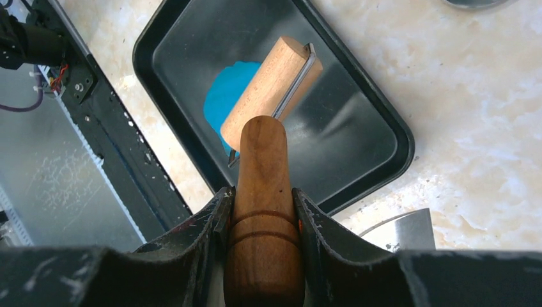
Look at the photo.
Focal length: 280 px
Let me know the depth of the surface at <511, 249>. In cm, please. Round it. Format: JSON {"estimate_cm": 26}
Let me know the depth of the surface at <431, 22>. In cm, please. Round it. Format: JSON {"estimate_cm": 26}
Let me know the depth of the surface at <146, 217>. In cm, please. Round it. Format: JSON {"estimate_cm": 47}
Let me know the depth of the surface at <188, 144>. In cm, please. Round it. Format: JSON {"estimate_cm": 39}
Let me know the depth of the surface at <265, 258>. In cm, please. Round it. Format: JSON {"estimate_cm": 10}
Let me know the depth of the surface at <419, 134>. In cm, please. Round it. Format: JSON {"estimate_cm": 28}
